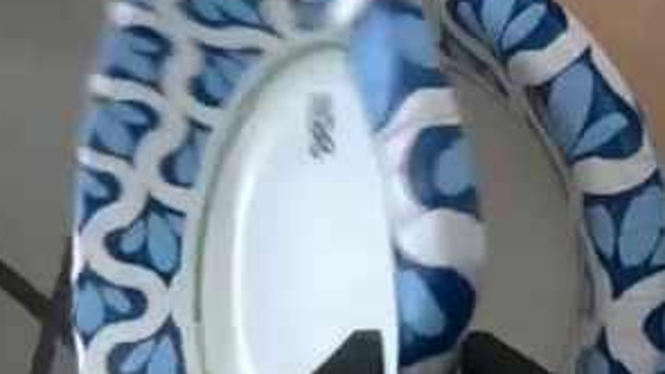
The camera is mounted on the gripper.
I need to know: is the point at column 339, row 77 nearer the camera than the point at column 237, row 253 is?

yes

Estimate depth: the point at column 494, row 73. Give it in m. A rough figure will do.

~0.16 metres

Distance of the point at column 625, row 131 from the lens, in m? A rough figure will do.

~0.14 metres

